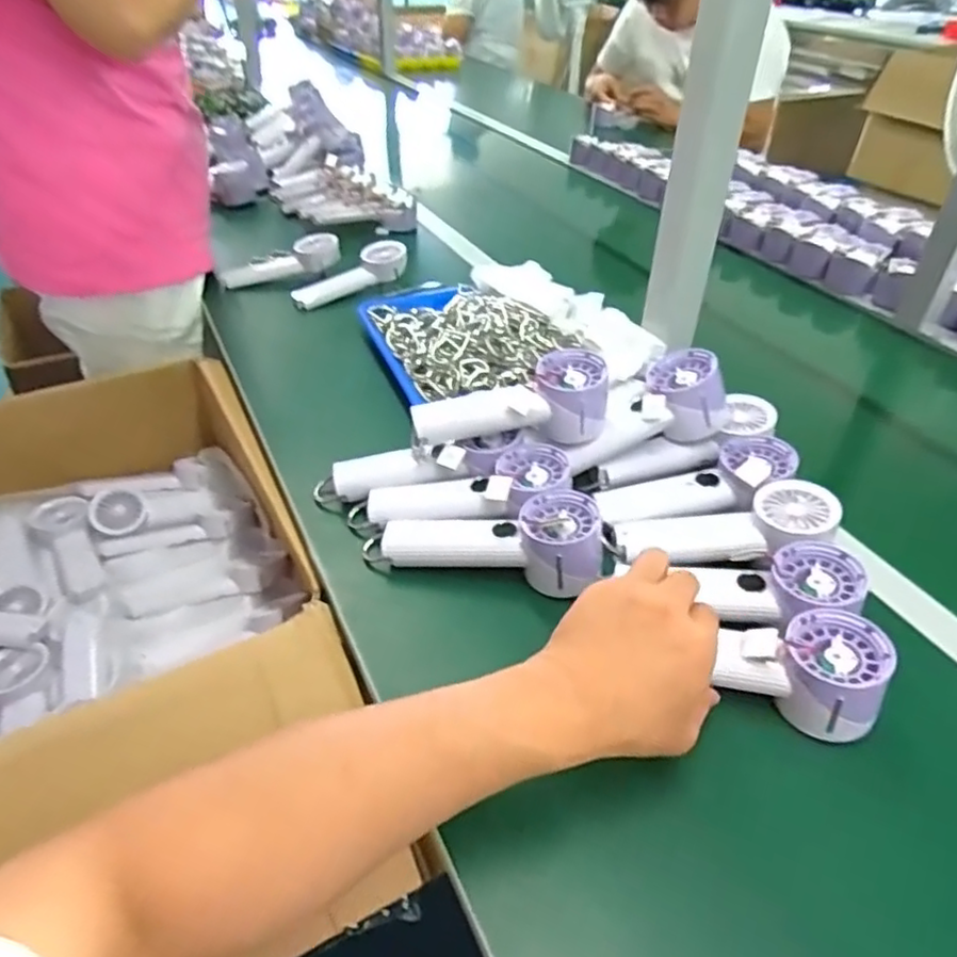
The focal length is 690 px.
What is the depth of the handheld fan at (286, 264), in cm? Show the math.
Edge pixels: (225, 289), (339, 242)
Physical span: about 18.0 cm
Apparent span = sqrt((339 - 225)^2 + (289 - 242)^2) = 123 px
Depth = focal length * physical span / apparent span = 690 * 18.0 / 123 = 101.0 cm
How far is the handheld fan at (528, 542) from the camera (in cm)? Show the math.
Edge pixels: (376, 544), (602, 544)
Physical span: about 18.3 cm
Apparent span = 602 - 376 = 226 px
Depth = focal length * physical span / apparent span = 690 * 18.3 / 226 = 55.9 cm
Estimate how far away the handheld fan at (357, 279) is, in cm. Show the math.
Edge pixels: (291, 294), (407, 253)
Physical span: about 17.4 cm
Apparent span = sqrt((407 - 291)^2 + (294 - 253)^2) = 123 px
Depth = focal length * physical span / apparent span = 690 * 17.4 / 123 = 97.6 cm
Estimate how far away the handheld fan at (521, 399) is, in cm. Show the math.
Edge pixels: (412, 407), (605, 404)
Physical span: about 17.3 cm
Apparent span = sqrt((605 - 412)^2 + (407 - 404)^2) = 193 px
Depth = focal length * physical span / apparent span = 690 * 17.3 / 193 = 61.8 cm
